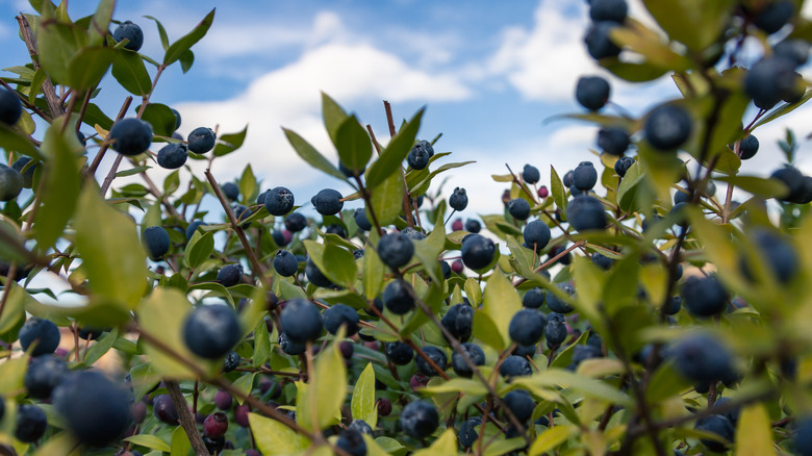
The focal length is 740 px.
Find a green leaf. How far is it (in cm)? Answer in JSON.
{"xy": [109, 250], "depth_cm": 10.1}
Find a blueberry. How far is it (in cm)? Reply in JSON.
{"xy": [93, 408], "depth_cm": 10.0}
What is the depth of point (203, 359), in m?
0.105
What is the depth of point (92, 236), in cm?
9.9
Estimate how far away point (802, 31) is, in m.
0.109
